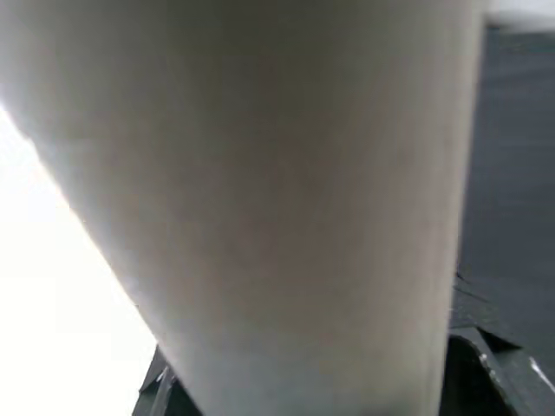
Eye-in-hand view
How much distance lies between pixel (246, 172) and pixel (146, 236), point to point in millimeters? 18
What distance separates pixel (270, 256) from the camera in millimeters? 50
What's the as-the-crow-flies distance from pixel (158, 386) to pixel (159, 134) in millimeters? 50
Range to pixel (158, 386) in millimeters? 67
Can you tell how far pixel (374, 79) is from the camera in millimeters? 45
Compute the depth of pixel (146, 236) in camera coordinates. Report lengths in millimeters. 51
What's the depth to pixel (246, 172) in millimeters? 45
